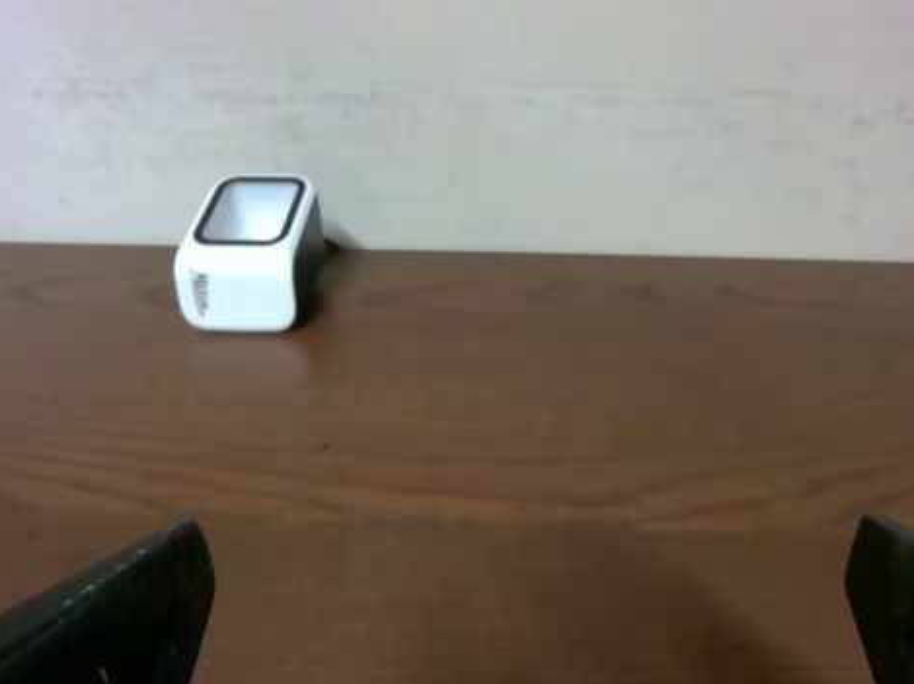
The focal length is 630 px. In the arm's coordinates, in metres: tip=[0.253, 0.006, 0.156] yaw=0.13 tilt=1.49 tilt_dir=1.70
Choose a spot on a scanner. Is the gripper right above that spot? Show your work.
Scanner: at (252, 254)
Where the gripper would land: below the picture
Error right in the picture ≈ -0.193 m
Error up in the picture ≈ 0.353 m
Picture right, in the arm's axes = (cos(yaw), sin(yaw)) = (cos(0.13), sin(0.13)) = (0.992, 0.130)
Picture up, in the arm's axes = (-sin(yaw), cos(yaw)) = (-0.130, 0.992)
Move = error right · picture right + error up · picture up = -0.193 · (0.992, 0.130) + 0.353 · (-0.130, 0.992) = (-0.237, 0.325) m
Target = tip + move = (0.253, 0.006) + (-0.237, 0.325) = (0.016, 0.331) m
Length of the move = √((-0.237)² + 0.325²) = 0.402 m
Lined up (within 0.02 m)? 0.402 ≥ 0.02, so no
